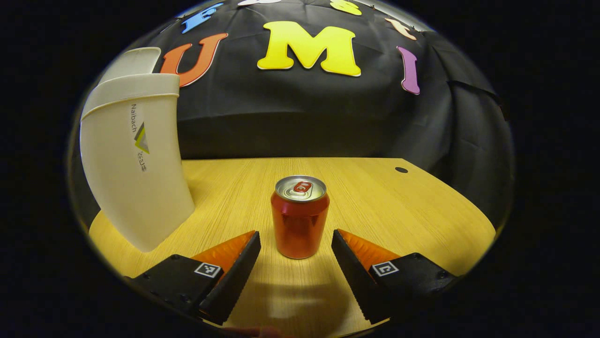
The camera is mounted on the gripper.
Prompt: Has the wooden desktop seen at (375, 207) got more than 0.63 meters of space between it and the camera? (yes/no)
Response: No

Prompt: Let me know the depth of the surface at (296, 147). No need to be exact.
Response: 0.52 meters

Prompt: Guess how far the red pop can seen at (300, 218) is from the lens. No need to be exact.
Response: 0.14 meters

Prompt: Measure the red pop can seen at (300, 218) to the wooden desktop seen at (375, 207), straight line. No need to be exact.
Response: 0.23 meters

Prompt: Is it the case that the surface at (385, 192) lies farther from the camera than the surface at (304, 203)? (yes/no)
Response: Yes

Prompt: Seen from the camera, which is farther off, the surface at (420, 114) or the surface at (244, 238)?
Response: The surface at (420, 114)

Prompt: Could you estimate how far the surface at (332, 172) is from the camera? No need to be exact.
Response: 0.44 meters

Prompt: I need the actual distance from the surface at (244, 238) to the surface at (216, 123), not the on-screen one. No need to be exact.
Response: 0.46 meters

